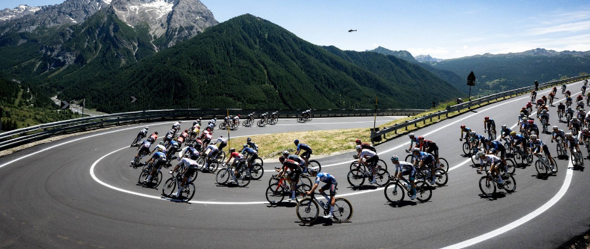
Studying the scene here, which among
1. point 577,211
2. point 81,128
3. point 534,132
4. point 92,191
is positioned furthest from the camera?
point 81,128

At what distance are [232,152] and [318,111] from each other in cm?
3455

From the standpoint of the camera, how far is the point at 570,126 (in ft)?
69.9

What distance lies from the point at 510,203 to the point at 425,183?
2.90m

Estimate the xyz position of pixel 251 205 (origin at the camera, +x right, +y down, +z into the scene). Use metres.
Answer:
(-1.64, 3.04, 11.54)

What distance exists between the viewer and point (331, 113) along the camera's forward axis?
49.5 metres

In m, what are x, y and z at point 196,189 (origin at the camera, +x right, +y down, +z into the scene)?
(-4.35, 2.85, 13.55)

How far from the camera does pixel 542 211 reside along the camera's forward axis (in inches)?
401

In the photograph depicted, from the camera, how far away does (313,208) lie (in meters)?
9.84

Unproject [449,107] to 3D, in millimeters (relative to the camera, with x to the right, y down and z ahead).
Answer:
(15133, -1703, 30109)

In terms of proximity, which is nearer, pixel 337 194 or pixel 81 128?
pixel 337 194

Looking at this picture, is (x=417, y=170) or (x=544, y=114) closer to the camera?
(x=417, y=170)

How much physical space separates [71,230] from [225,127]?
23479mm

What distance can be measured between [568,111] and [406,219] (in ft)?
77.3

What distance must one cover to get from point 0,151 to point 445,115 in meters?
35.8

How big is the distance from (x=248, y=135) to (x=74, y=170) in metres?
15.3

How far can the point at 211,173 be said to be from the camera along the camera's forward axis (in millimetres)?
16641

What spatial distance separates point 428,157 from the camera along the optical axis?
12719mm

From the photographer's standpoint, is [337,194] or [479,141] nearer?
[337,194]

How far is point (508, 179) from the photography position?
12.1 m

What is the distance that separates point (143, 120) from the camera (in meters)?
34.6

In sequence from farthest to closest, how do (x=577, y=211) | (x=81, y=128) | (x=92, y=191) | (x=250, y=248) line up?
(x=81, y=128) → (x=92, y=191) → (x=577, y=211) → (x=250, y=248)

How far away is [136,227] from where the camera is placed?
9367 millimetres
